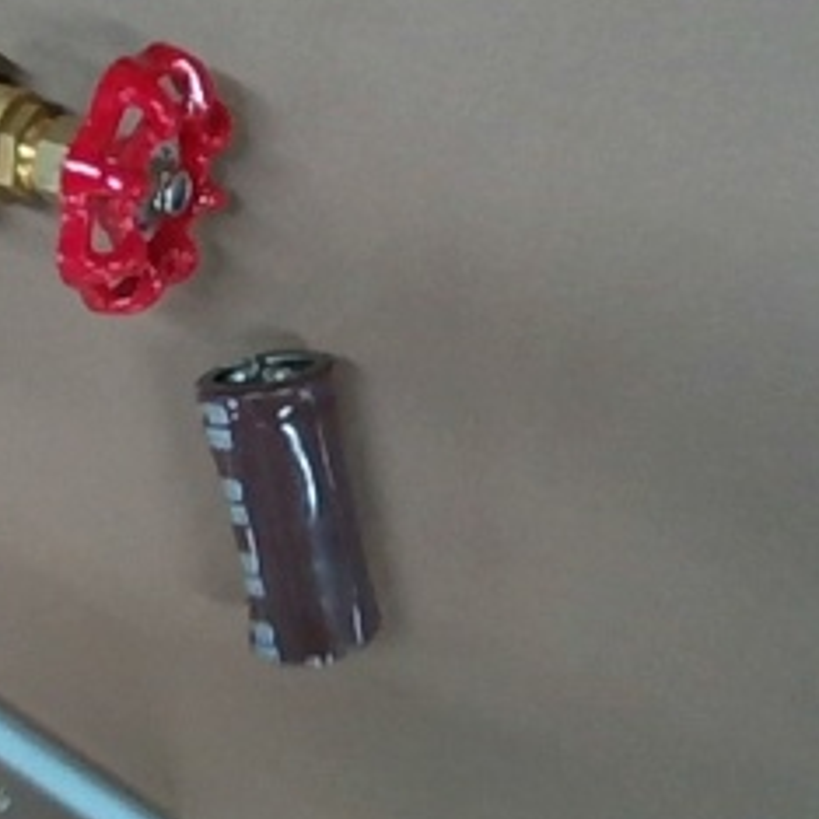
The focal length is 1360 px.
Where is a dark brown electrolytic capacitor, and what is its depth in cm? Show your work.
Location: (285, 505)
Endpoints: (263, 356), (314, 663)
Size in the image = sqrt((314 - 263)**2 + (663 - 356)**2) = 311 px
Physical size ~ 6.7 cm
Depth = focal length * physical size / size in the image = 1360 * 6.7 / 311 = 29.3 cm
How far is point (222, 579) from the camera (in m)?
0.31
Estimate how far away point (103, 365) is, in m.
0.30
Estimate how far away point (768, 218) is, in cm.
27.3
